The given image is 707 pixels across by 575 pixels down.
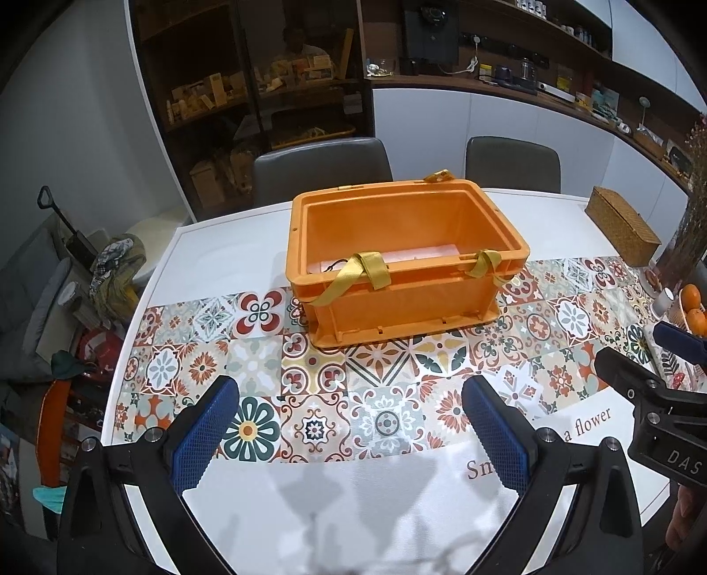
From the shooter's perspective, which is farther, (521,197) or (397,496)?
(521,197)

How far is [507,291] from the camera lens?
16.62 inches

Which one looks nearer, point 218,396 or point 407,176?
point 218,396

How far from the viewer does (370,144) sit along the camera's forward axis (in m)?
0.638

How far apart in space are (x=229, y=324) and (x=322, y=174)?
467 mm

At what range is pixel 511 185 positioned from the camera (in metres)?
0.654

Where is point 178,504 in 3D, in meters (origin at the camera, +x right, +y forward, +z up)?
(-0.043, 0.043, -0.051)

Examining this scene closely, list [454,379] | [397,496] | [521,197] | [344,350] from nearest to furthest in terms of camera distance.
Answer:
[397,496], [454,379], [344,350], [521,197]

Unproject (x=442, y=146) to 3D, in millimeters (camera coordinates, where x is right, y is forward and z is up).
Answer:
(372, 927, 624)

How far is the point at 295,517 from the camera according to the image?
24.3 cm

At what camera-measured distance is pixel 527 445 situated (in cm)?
6.2

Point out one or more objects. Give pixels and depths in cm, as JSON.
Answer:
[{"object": "crate", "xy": [398, 265], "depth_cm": 27.7}]

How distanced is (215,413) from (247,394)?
29.2 cm

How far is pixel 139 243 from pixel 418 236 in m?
1.323

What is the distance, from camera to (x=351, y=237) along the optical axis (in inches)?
17.66

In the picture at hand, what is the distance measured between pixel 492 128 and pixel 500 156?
17.23 inches

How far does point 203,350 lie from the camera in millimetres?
401

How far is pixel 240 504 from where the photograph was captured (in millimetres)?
252
